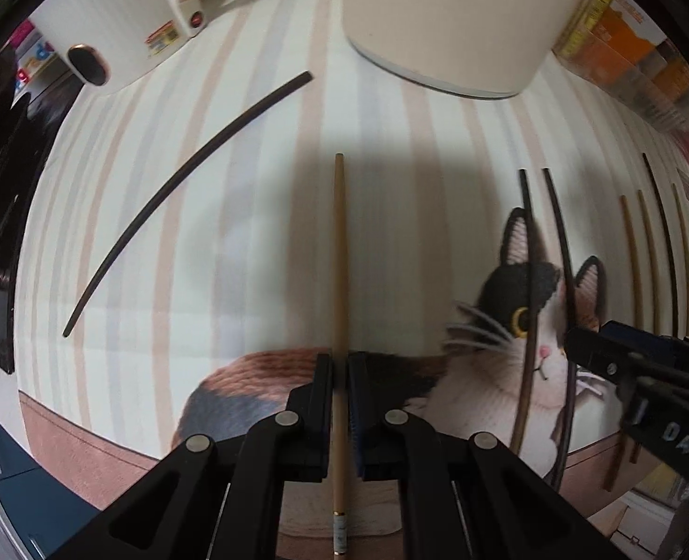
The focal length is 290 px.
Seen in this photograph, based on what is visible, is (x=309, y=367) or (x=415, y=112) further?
(x=415, y=112)

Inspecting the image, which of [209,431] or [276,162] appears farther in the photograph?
[276,162]

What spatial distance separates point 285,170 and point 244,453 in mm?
137

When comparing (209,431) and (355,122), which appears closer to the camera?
(209,431)

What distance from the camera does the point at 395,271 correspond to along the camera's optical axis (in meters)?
0.140

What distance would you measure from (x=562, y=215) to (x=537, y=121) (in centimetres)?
7.7

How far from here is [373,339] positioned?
13.5cm

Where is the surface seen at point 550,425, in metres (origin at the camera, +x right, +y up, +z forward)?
(0.122, -0.085, 0.123)

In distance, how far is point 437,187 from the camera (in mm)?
146

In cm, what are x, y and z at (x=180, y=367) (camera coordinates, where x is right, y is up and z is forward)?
(-8.8, -4.7, 13.3)

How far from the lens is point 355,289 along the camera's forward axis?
139mm

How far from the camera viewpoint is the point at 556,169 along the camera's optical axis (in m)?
0.149

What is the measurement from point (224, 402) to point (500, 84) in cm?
25.4

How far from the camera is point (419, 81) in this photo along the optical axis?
0.510ft

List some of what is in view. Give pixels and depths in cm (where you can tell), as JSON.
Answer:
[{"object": "white appliance", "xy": [115, 20]}, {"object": "striped cat mat", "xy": [251, 231], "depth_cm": 14.4}]

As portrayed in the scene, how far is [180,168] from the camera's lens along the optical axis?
0.495 ft

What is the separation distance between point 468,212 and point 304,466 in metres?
0.140

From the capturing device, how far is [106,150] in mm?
158
